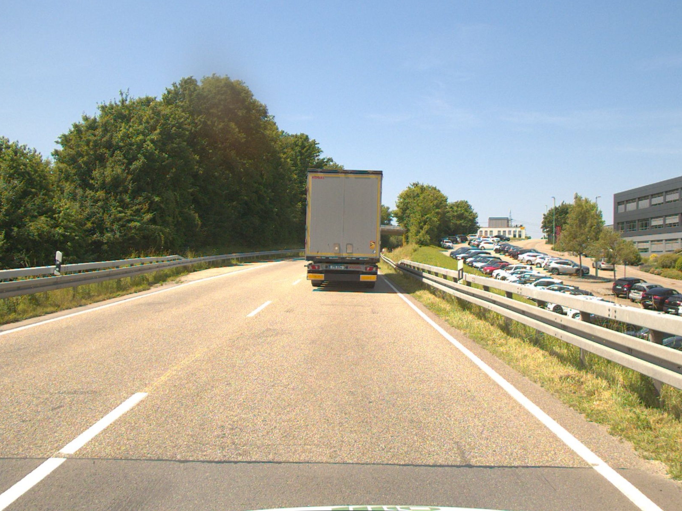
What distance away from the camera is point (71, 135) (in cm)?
4652

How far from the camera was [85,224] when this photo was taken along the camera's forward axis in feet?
134

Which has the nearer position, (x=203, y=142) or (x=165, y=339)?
(x=165, y=339)

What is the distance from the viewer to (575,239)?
7481cm

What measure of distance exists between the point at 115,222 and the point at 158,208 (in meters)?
5.00

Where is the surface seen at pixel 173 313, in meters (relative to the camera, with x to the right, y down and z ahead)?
(-3.98, 1.30, 16.41)

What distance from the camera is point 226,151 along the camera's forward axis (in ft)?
221

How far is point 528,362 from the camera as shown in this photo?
950 cm

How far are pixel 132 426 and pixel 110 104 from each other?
45.6 metres

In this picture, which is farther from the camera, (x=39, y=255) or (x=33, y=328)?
(x=39, y=255)

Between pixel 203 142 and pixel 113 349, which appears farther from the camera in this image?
pixel 203 142

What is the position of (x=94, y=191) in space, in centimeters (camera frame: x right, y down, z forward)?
(-1596, -396, 4479)

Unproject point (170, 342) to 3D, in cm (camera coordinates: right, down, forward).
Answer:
(-279, 136, 1131)

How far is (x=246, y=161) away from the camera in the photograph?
2587 inches

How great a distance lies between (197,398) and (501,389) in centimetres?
338

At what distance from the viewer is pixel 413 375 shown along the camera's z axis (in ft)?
28.4

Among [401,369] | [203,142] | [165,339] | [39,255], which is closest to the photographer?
[401,369]

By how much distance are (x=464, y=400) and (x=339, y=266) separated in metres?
19.1

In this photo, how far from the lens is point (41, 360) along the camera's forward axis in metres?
9.58

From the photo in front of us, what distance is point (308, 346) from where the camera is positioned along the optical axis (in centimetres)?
1099

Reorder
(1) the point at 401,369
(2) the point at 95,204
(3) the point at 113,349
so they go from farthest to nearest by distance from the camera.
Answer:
(2) the point at 95,204
(3) the point at 113,349
(1) the point at 401,369

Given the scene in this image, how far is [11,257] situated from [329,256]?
62.3ft

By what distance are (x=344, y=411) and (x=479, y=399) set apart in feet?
5.17
